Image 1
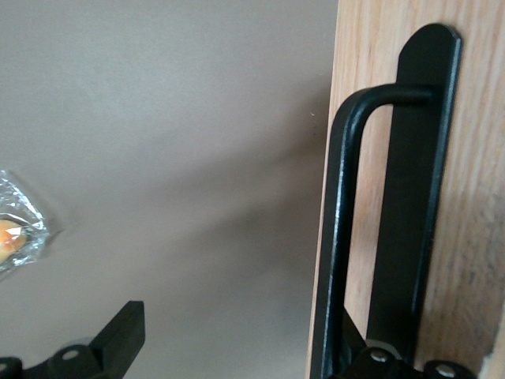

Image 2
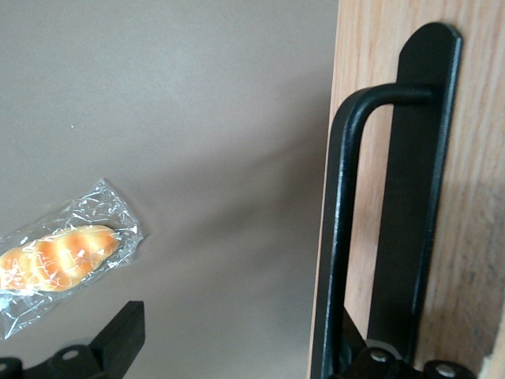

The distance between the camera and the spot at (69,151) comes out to 320mm.
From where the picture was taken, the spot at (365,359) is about 99mm away.
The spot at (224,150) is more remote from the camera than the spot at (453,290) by 242mm.
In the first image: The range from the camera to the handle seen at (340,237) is 102mm.
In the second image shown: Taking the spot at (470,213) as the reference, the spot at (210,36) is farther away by 217mm.
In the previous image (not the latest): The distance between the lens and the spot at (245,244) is 384mm.
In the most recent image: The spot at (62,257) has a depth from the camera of 321mm.
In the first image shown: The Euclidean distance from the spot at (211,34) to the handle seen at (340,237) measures 290mm.
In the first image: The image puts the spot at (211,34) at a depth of 317mm.
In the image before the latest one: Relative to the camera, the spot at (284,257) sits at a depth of 400mm.
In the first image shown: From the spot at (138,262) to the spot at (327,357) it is 303mm.
